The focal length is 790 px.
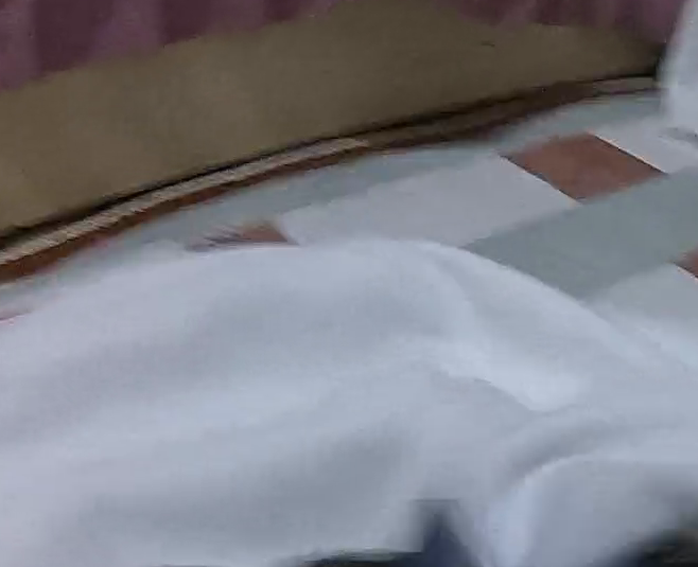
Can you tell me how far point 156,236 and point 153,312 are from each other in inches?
5.69

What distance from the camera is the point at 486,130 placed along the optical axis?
18.02 inches

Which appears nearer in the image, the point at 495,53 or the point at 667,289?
the point at 667,289

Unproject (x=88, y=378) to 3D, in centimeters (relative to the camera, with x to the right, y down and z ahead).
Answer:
(-7.8, 2.7, 22.7)

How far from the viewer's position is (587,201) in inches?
15.11

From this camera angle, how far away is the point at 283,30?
0.401 meters

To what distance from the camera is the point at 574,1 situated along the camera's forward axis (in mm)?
467

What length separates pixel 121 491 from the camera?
195 mm

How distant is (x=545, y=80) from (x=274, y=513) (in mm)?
396

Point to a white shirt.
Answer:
(189, 425)

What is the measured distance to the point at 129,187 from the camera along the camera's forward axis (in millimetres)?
405

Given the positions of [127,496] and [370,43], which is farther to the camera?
[370,43]

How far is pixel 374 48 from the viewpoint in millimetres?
431

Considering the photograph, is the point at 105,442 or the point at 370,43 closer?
the point at 105,442

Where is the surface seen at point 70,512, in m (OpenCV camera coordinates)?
(-0.074, 0.057, 0.192)

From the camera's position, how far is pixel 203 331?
23.2cm

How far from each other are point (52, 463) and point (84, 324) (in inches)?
1.84
